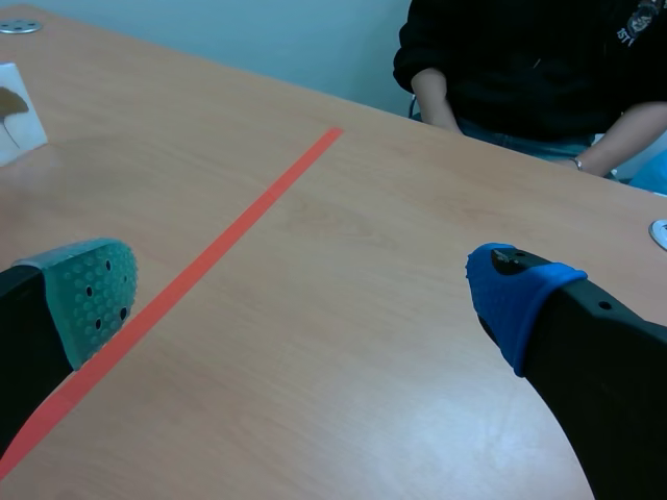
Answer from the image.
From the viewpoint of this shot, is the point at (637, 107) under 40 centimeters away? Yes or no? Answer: No
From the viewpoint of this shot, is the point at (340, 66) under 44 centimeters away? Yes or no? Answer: No
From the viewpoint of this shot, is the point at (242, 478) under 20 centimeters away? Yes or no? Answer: No
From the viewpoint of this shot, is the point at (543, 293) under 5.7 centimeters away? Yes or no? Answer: No
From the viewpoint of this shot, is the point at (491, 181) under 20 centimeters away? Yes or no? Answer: No
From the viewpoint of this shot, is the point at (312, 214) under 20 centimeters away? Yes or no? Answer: No
